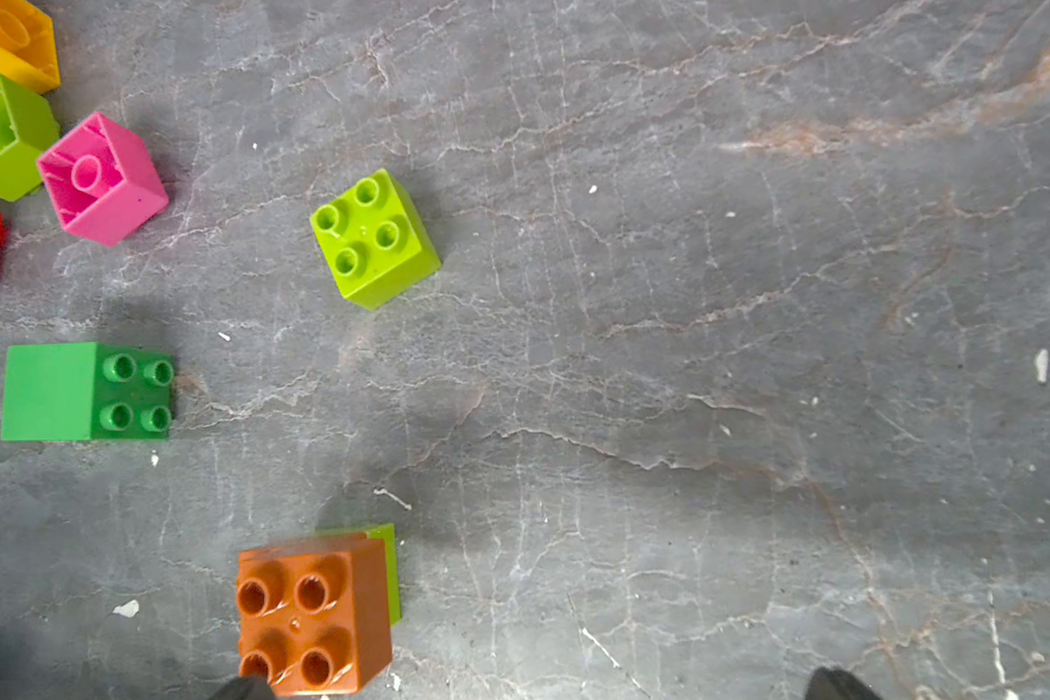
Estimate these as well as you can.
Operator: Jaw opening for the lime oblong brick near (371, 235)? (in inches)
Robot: approx. 1.3 inches
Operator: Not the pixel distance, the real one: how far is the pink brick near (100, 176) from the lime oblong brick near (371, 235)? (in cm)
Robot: approx. 11.3 centimeters
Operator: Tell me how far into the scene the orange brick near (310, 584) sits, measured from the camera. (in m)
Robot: approx. 0.139 meters
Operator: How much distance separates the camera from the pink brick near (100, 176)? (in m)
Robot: approx. 0.209 meters
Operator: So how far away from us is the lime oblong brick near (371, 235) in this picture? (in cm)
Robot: approx. 18.7 centimeters
